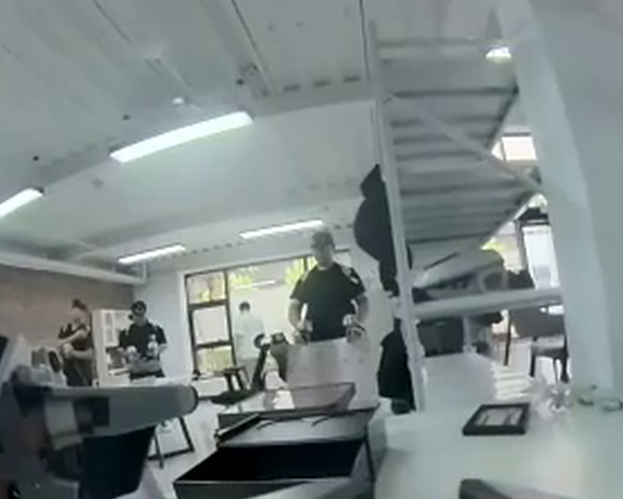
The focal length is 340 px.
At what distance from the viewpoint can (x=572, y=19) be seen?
27.98 inches

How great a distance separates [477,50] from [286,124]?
237.5cm

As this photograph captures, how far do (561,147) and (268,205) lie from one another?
4.239 meters

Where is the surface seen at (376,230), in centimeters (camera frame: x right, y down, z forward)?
(18.9, -6.0, 99.8)

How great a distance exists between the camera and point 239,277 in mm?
5481

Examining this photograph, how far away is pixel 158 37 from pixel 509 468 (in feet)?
7.844

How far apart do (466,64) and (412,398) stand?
1176 mm

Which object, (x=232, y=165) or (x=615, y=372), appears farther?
(x=232, y=165)

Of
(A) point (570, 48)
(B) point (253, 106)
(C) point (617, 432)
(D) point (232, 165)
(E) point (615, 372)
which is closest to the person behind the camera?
(C) point (617, 432)

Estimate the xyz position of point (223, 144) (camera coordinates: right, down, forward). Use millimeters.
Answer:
(-889, -1040, 3493)

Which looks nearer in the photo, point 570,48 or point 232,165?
point 570,48

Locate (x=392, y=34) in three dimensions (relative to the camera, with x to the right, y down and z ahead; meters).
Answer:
(0.478, -1.523, 2.198)

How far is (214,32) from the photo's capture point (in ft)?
7.113

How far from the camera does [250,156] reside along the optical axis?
147.71 inches

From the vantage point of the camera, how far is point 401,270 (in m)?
0.901

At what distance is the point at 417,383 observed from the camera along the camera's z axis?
82.7 cm

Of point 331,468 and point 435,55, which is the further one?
point 435,55

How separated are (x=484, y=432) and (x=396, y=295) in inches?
48.41

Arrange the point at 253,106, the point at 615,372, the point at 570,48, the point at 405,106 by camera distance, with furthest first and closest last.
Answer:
the point at 253,106, the point at 405,106, the point at 570,48, the point at 615,372

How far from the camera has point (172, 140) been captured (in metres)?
2.628

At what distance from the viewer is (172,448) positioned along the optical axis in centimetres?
308.1

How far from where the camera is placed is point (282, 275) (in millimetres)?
5300

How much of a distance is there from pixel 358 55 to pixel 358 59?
0.157ft
